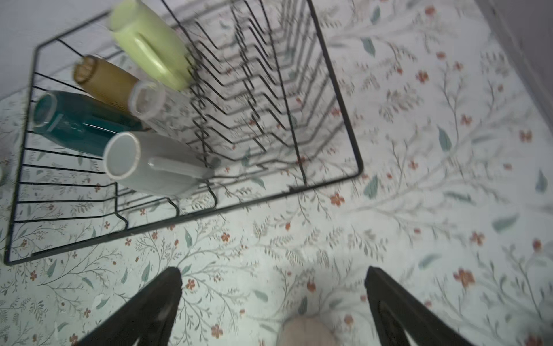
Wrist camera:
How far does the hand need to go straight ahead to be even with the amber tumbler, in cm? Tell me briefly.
About 28.0 centimeters along the axis.
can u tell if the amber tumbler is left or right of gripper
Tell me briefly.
Left, no doubt.
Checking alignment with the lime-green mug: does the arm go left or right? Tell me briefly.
Left!
